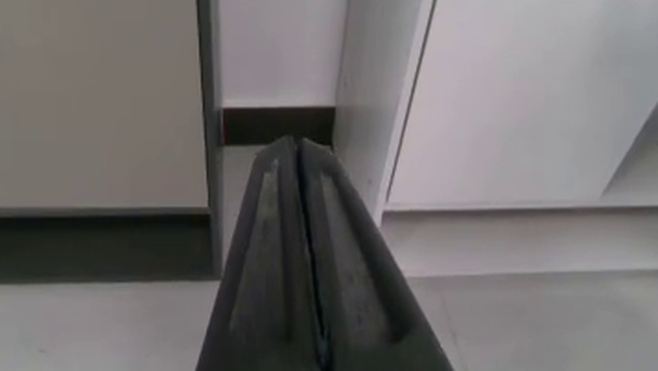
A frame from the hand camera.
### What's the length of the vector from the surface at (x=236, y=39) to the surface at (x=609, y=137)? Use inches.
20.1 in.

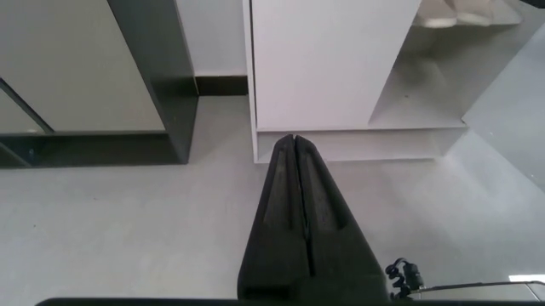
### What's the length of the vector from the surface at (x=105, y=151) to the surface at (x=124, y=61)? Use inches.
14.6 in.

